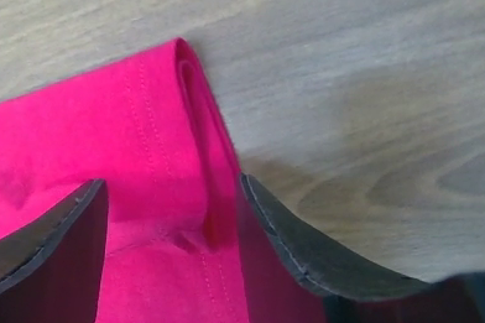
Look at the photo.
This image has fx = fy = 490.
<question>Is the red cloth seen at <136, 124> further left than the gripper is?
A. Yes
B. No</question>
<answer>A. Yes</answer>
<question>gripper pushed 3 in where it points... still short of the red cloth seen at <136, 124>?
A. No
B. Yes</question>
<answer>A. No</answer>
